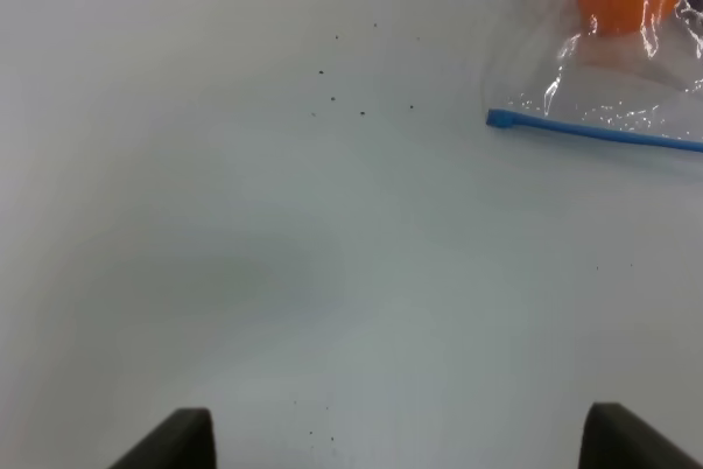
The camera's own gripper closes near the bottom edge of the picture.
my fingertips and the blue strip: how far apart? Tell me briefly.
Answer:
37.0 cm from the fingertips.
